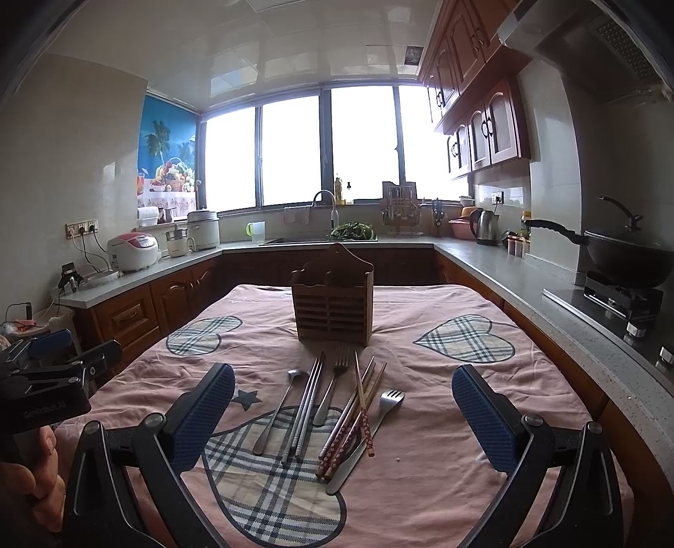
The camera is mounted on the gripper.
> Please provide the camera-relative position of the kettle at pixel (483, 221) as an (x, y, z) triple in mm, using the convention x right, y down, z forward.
897, -431, 1442
